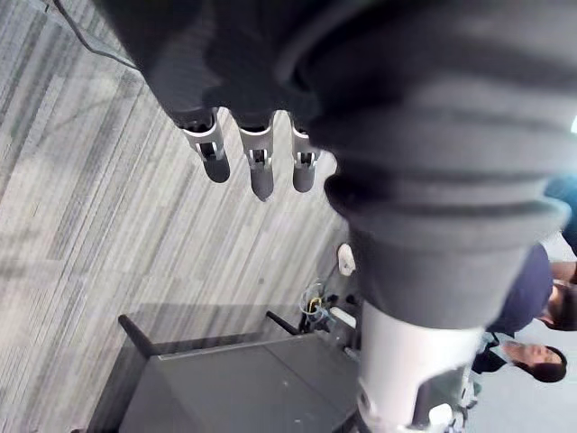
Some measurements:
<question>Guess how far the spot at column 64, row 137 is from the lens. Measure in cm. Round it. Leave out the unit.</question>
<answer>57</answer>
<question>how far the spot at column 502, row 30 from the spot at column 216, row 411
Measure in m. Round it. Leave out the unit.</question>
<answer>0.65</answer>
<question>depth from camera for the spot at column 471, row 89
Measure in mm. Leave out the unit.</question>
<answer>37</answer>
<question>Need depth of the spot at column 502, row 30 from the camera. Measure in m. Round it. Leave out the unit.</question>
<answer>0.03</answer>
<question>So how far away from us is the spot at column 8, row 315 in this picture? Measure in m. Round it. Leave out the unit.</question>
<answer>0.60</answer>
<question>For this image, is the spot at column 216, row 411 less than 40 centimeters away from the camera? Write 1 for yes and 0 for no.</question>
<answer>0</answer>
